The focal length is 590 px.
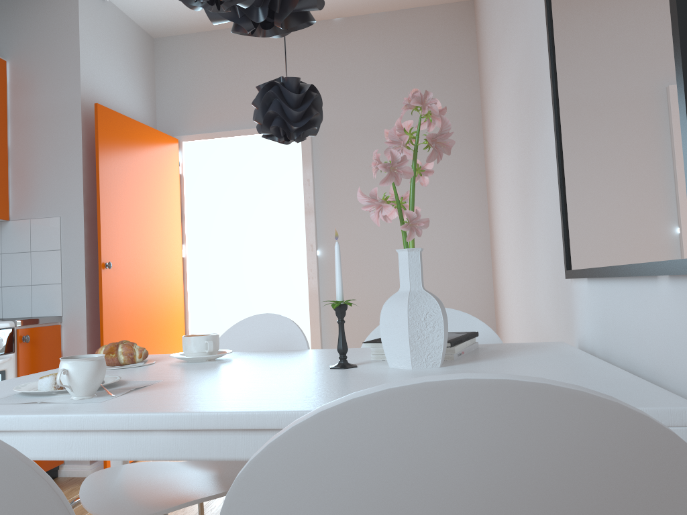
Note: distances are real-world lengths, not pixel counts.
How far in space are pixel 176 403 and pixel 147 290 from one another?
9.33 feet

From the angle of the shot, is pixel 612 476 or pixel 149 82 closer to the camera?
pixel 612 476

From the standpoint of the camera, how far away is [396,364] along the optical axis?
119 cm

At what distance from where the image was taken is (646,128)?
35.6 inches

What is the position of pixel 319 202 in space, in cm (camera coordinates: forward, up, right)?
(398, 32, -4)

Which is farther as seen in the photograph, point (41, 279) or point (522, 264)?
point (41, 279)

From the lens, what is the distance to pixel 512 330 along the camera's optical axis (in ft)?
9.45

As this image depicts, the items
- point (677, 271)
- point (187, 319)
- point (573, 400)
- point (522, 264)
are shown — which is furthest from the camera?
point (187, 319)

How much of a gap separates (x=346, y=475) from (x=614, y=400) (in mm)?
207

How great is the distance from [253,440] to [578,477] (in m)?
0.50

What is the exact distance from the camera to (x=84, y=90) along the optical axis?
3.37 m

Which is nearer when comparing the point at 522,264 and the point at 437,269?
the point at 522,264

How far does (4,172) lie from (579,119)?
3120mm

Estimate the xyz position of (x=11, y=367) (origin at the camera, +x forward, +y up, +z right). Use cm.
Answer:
(286, -56, -151)

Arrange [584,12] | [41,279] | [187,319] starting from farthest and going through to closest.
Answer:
1. [187,319]
2. [41,279]
3. [584,12]

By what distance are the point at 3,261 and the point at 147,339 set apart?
918mm

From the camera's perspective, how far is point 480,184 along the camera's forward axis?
3.79m

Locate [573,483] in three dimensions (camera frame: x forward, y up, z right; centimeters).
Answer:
(45, -17, 19)

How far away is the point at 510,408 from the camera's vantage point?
0.43 metres

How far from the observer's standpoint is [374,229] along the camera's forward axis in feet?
12.8

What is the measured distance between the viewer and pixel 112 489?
150 centimetres

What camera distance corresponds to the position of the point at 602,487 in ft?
1.47

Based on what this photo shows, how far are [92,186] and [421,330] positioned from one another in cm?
274
